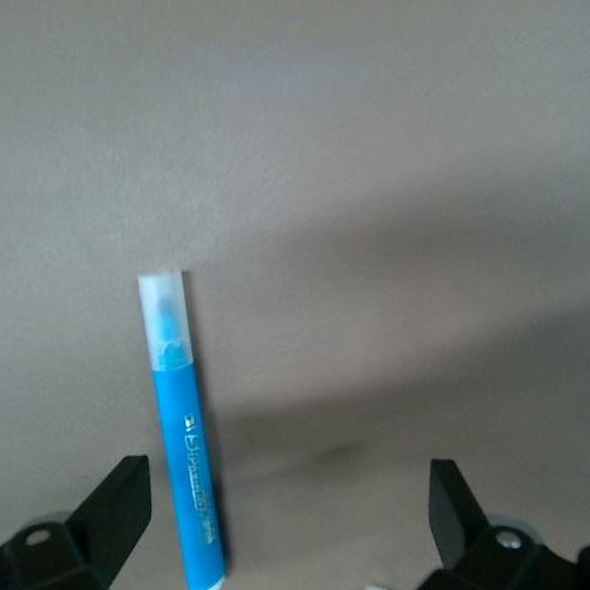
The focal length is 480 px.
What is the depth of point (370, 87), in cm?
16.8
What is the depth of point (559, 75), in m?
0.166
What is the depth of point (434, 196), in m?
0.174
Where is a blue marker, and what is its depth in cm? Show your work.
Location: (164, 301)
Endpoints: (163, 435), (203, 429)
Apparent span = √((203 − 163)² + (435 − 429)²) = 40 px
Real span ≈ 1.5 cm
Depth = focal length × real span ÷ apparent span = 480 × 1.5 ÷ 40 = 18.0 cm
